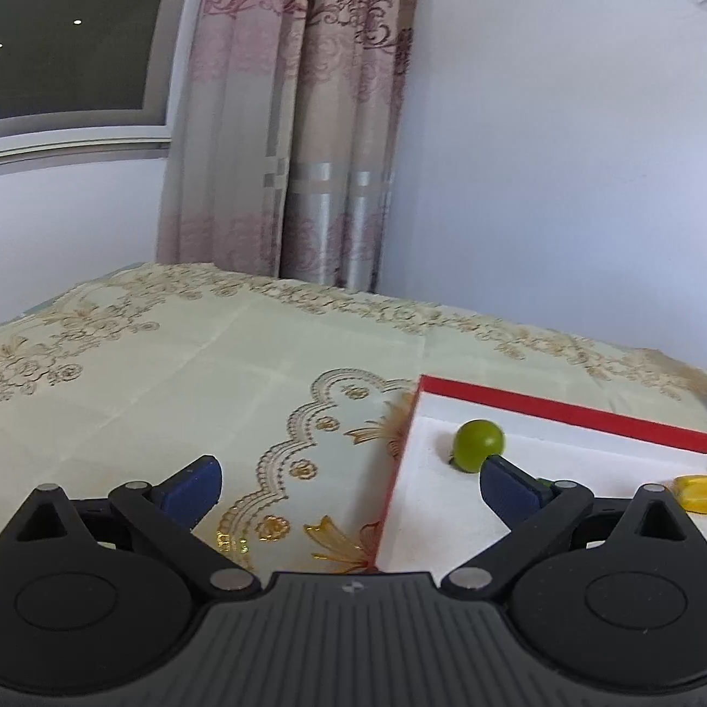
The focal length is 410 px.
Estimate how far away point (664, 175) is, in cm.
71.7
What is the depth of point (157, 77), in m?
0.659
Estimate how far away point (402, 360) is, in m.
0.395
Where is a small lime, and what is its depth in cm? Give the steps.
Location: (480, 438)
Endpoints: (453, 462), (498, 426)
Size in pixels = √((498 - 453)² + (462 - 426)²) = 58 px
Physical size ≈ 3.7 cm
Depth = focal length · physical size / size in pixels = 410 · 3.7 / 58 = 26.2 cm
